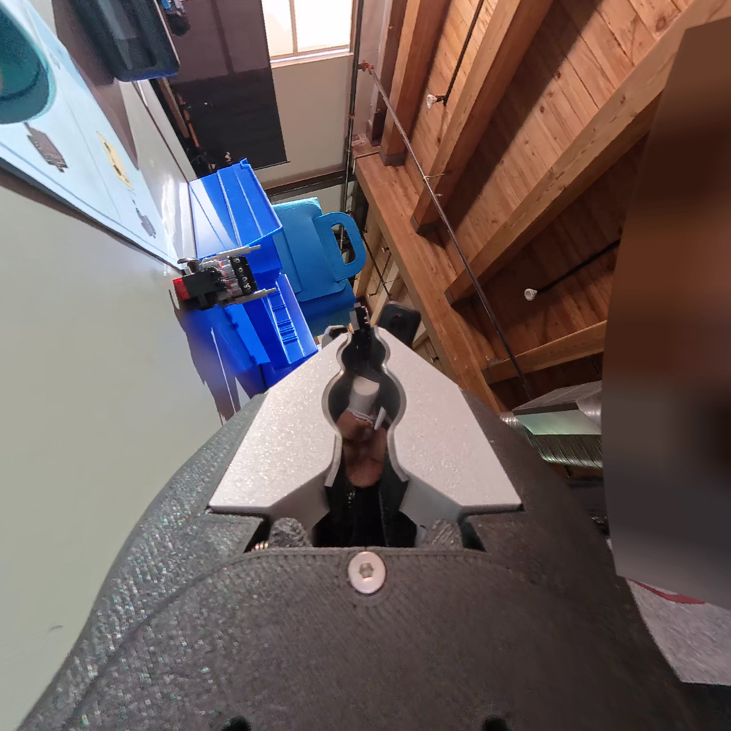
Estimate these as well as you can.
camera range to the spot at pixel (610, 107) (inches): 72.4
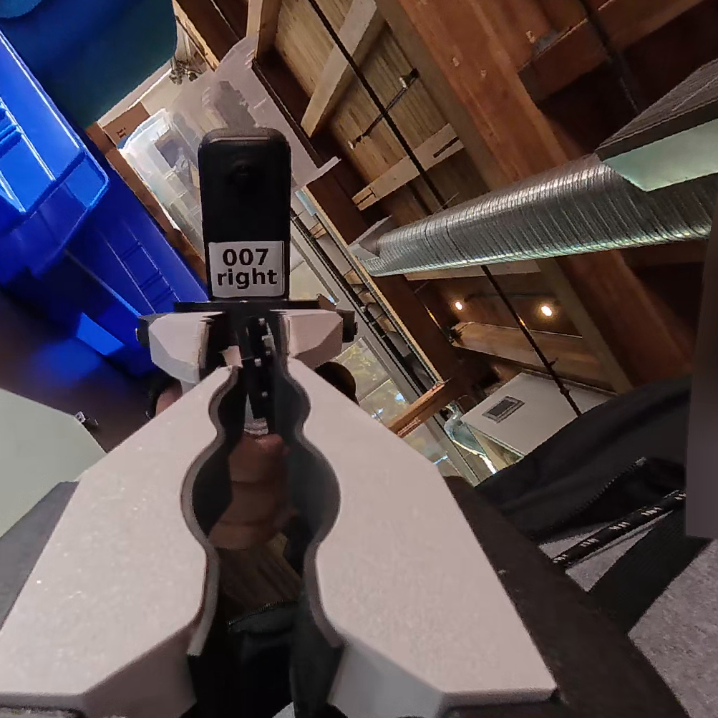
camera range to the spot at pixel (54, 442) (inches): 10.9
